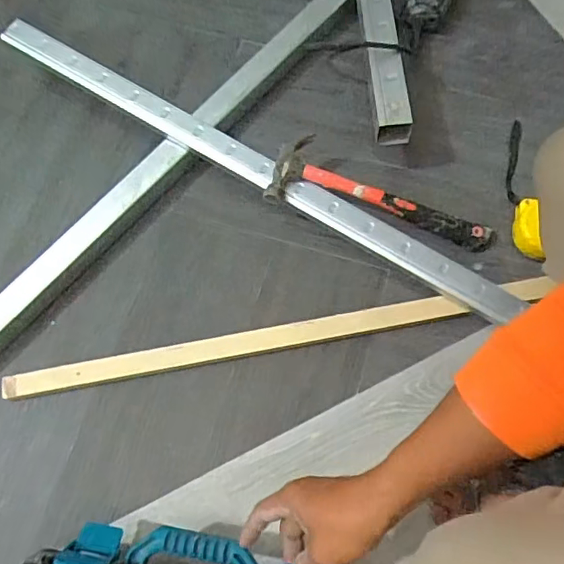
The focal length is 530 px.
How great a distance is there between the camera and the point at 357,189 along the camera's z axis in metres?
0.671

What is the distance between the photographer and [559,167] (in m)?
0.519

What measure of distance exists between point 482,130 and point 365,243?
0.866 ft

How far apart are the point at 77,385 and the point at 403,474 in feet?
1.293

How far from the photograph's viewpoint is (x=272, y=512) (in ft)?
1.605

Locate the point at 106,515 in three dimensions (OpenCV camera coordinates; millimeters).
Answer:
(-202, 268, 613)

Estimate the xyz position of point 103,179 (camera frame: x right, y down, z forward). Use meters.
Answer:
(-0.241, -0.139, 0.721)

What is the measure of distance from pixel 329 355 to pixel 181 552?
27.0 centimetres

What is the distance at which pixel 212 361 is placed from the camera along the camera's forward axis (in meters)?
0.642

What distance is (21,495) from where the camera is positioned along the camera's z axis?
0.605m

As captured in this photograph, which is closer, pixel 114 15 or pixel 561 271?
pixel 561 271

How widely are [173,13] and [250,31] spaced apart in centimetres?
12.8

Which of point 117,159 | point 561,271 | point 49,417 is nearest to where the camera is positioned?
point 561,271

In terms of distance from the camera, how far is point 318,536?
17.61 inches

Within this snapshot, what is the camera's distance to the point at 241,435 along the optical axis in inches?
25.19

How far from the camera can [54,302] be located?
2.151ft

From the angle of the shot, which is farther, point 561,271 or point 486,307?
point 486,307

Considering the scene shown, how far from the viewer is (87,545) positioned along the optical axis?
1.713ft

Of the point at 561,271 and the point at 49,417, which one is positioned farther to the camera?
the point at 49,417

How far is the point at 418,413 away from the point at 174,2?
675 mm

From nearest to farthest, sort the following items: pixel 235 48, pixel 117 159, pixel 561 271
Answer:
pixel 561 271 < pixel 117 159 < pixel 235 48

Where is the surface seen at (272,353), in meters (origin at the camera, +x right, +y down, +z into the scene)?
(-0.012, 0.087, 0.651)

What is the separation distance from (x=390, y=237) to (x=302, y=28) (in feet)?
1.172
